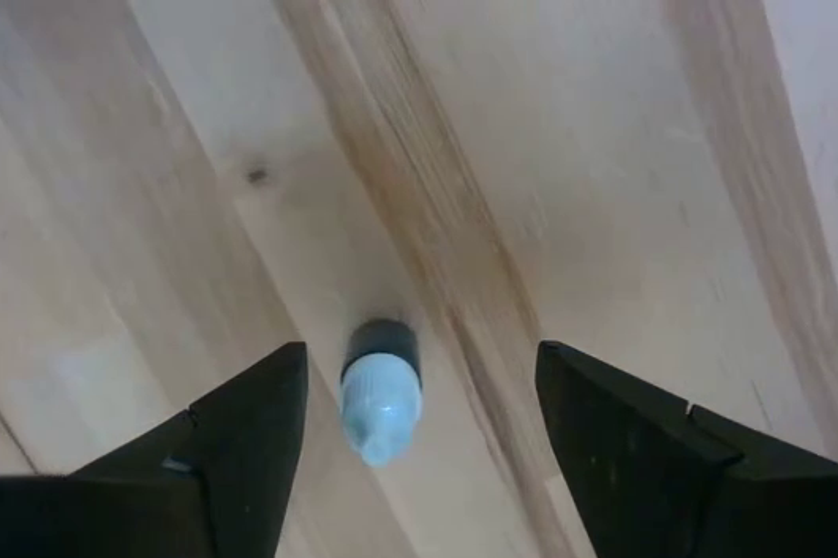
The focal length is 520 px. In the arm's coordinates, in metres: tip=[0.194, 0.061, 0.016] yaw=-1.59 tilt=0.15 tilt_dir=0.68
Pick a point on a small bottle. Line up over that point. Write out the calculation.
Small bottle: pixel (380, 392)
Going straight down, the gripper lands at: (434, 327)
Error right in the image ≈ -0.011 m
Error up in the image ≈ -0.001 m
Image right, in the arm's axes = (cos(yaw), sin(yaw)) = (cos(-1.59), sin(-1.59)) = (-0.019, -1.000)
Image up, in the arm's axes = (-sin(yaw), cos(yaw)) = (1.000, -0.019)
Move = error right · image right + error up · image up = -0.011 · (-0.019, -1.000) + (-0.001) · (1.000, -0.019) = (-0.001, 0.011) m
Target = tip + move = (0.194, 0.061) + (-0.001, 0.011) = (0.193, 0.072) m
Length of the move = √((-0.001)² + 0.011²) = 0.011 m
Lined up before moving (within 0.02 m)? 0.011 < 0.02, so yes
